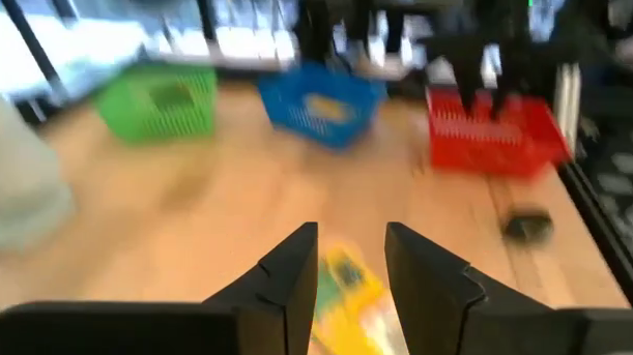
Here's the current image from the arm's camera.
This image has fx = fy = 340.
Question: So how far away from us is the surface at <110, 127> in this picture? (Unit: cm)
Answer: 44.2 cm

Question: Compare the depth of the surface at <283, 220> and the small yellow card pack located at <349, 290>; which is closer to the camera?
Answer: the small yellow card pack located at <349, 290>

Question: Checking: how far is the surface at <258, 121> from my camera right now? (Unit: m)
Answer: 0.525 m

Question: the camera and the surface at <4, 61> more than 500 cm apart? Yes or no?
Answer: no

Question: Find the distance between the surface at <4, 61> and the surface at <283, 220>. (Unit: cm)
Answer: 336.5 cm

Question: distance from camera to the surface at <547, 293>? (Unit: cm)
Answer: 29.5 cm

